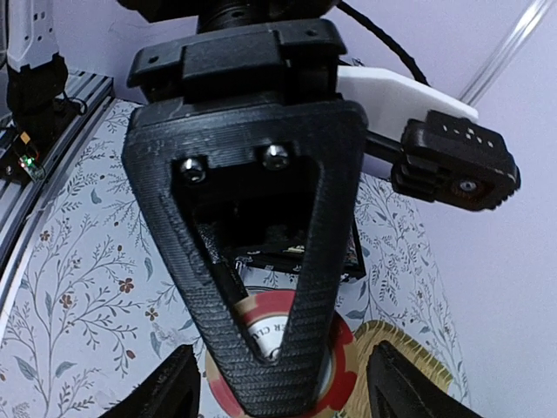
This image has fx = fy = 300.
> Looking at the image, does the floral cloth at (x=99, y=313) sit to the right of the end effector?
No
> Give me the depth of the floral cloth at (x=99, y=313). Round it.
Close to 27 centimetres.
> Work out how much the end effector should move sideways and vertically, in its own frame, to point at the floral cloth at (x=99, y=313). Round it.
It's 20 centimetres left and 14 centimetres down.
